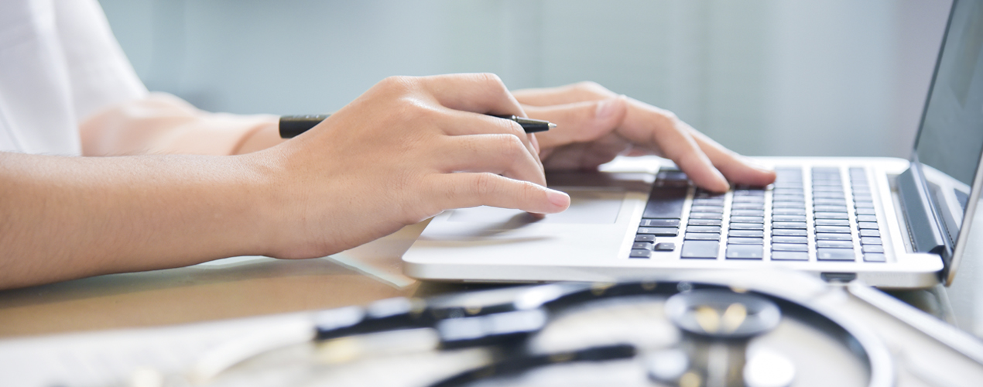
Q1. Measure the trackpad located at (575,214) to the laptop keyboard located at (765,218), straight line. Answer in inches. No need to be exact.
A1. 3

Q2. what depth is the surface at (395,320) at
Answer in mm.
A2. 226

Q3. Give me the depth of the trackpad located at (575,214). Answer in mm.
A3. 363

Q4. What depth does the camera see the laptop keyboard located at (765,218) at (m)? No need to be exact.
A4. 0.34

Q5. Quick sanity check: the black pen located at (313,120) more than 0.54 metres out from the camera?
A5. No

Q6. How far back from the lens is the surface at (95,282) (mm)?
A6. 315

